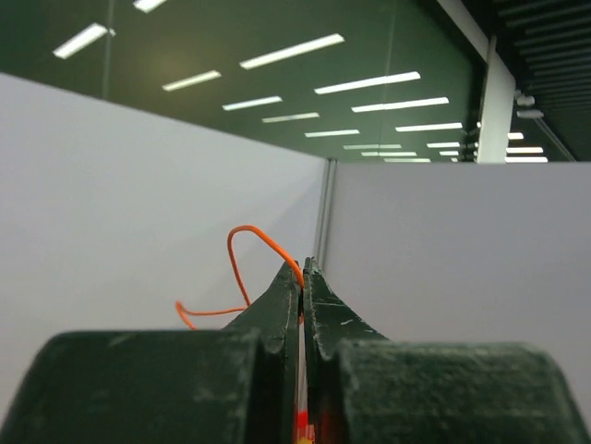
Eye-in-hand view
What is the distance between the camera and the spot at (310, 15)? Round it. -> approximately 48 inches
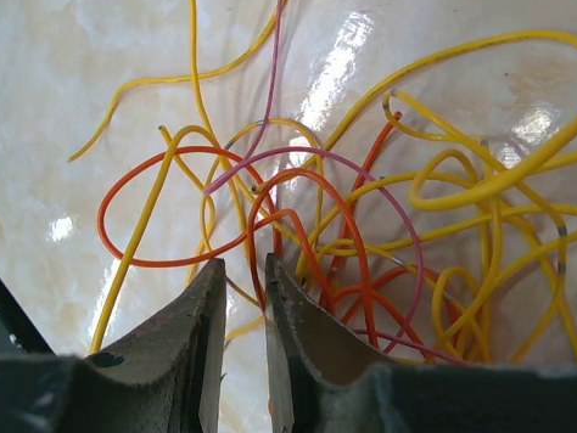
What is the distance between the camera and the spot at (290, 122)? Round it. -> approximately 6 inches
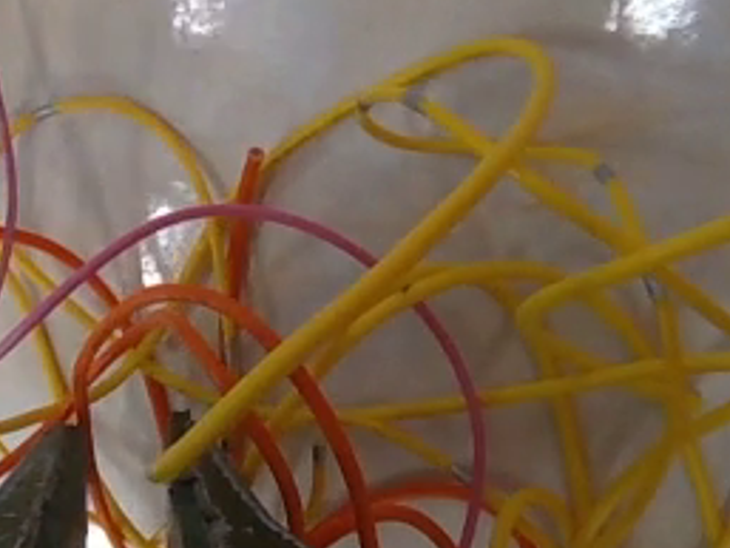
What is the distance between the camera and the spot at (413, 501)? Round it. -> approximately 6 inches
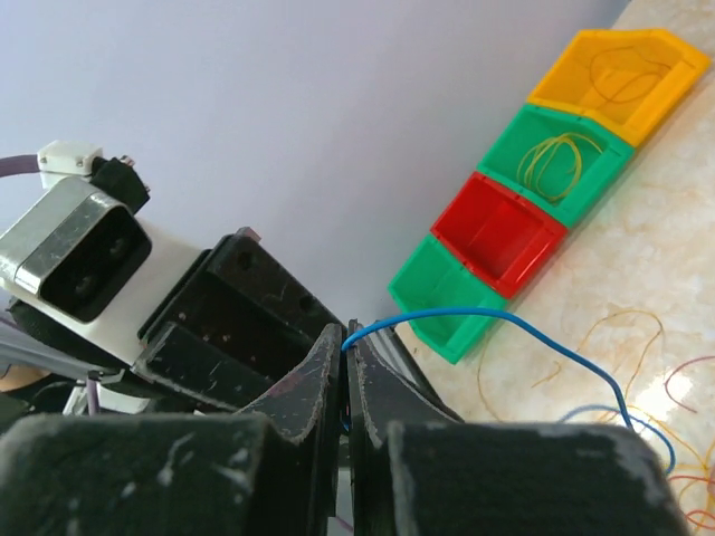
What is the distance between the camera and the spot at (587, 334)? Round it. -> approximately 20 inches
